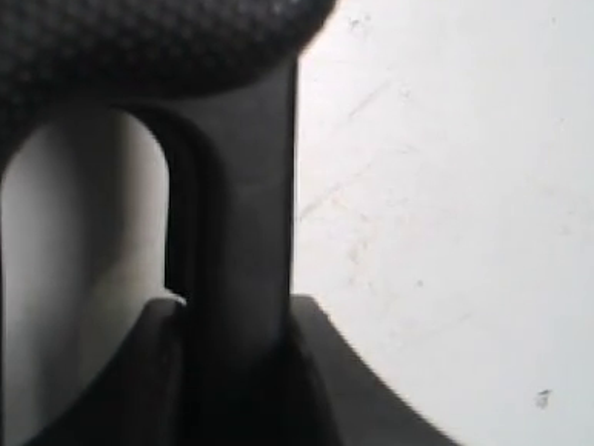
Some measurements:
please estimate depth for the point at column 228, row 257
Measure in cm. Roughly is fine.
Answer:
about 10 cm
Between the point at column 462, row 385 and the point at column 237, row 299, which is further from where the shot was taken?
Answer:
the point at column 462, row 385
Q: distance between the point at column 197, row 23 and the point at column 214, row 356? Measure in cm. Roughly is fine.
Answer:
about 4 cm
